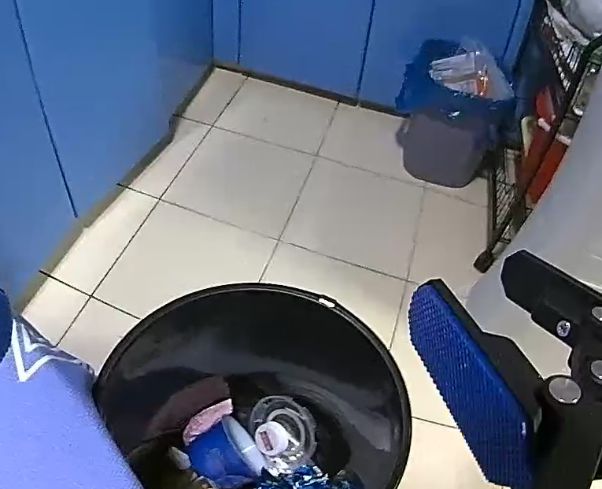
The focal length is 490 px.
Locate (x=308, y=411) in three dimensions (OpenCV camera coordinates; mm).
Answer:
(13, 177, 496)

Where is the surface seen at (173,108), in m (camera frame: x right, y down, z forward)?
(-0.332, -0.356, 1.209)

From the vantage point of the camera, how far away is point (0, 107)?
618mm

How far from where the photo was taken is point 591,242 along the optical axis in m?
0.63

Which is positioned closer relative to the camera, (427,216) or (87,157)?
(87,157)

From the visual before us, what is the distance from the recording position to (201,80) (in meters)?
1.39

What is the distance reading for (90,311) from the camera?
898mm

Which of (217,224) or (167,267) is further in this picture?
(217,224)

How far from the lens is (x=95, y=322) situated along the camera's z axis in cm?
88.5

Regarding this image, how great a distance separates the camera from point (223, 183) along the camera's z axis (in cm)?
115.5

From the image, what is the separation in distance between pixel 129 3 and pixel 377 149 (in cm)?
74.8

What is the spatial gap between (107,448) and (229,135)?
1119 mm

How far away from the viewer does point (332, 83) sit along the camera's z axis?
53.55 inches

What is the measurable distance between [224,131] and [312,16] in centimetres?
39.6

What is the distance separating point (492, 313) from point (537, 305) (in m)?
0.82

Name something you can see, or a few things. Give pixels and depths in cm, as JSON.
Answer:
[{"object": "black bin", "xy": [368, 360], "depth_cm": 36.4}]

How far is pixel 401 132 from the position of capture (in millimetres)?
1347
